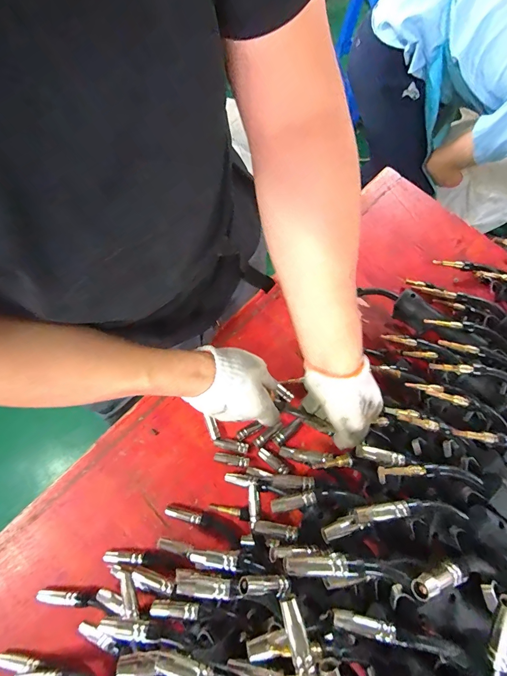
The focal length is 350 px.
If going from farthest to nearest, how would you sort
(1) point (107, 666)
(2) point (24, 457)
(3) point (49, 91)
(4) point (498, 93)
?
(2) point (24, 457) → (4) point (498, 93) → (1) point (107, 666) → (3) point (49, 91)

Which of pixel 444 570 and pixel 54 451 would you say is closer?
pixel 444 570

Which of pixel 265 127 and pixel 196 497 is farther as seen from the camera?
pixel 196 497

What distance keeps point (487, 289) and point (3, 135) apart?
69.1 cm

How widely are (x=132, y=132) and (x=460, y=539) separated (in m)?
0.463

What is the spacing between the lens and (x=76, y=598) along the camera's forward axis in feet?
1.486

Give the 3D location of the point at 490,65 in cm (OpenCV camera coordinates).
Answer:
(51.9, -59.8, 75.7)

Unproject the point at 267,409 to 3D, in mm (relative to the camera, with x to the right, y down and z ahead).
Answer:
(18, 89, 432)

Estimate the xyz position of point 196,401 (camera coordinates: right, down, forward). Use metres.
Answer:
(-0.069, 0.077, 0.422)

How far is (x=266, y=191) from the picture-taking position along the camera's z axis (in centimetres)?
32.2

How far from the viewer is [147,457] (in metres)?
0.522

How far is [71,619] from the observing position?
17.80 inches

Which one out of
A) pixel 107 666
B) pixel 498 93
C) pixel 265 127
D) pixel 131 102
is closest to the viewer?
pixel 131 102

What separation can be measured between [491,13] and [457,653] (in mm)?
1134

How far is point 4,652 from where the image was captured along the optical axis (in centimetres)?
43.6

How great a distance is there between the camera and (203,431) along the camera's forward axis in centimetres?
53.6

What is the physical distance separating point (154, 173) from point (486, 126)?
0.933 m

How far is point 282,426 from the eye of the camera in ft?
1.762

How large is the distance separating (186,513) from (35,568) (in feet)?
0.696

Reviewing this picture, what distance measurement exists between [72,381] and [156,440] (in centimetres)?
23.1

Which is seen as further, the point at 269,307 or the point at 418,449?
the point at 269,307

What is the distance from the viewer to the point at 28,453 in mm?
1204

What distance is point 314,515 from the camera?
1.463 feet
